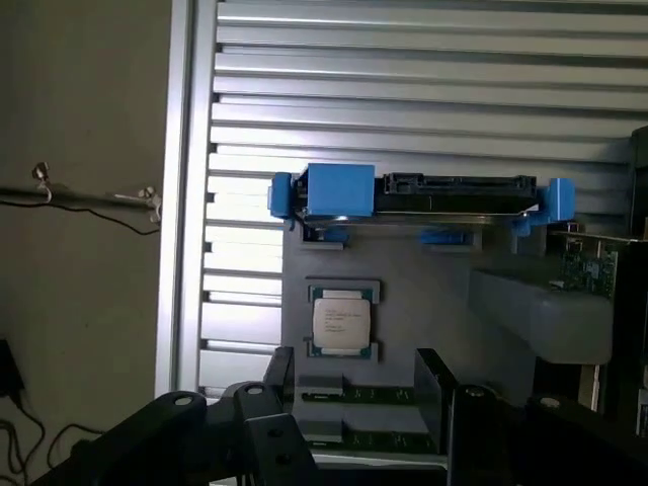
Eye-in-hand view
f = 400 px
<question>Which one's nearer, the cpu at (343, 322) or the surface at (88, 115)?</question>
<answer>The cpu at (343, 322) is in front.</answer>
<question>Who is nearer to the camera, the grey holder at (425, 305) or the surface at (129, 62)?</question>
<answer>The grey holder at (425, 305) is nearer.</answer>
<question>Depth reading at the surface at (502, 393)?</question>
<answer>Depth: 30.3 centimetres.</answer>
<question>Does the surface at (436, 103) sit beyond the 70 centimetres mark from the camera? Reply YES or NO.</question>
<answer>NO</answer>
